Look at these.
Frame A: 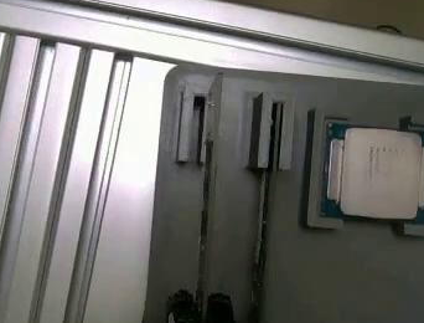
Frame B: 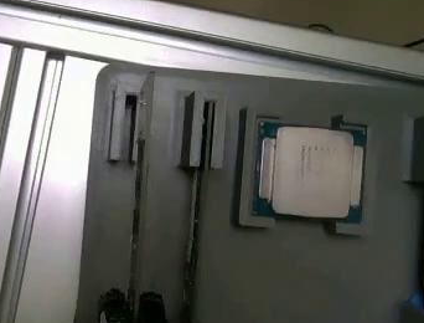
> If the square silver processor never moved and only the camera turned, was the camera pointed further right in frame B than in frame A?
Yes
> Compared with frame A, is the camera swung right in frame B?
Yes
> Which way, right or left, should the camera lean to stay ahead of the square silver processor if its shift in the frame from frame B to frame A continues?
Right
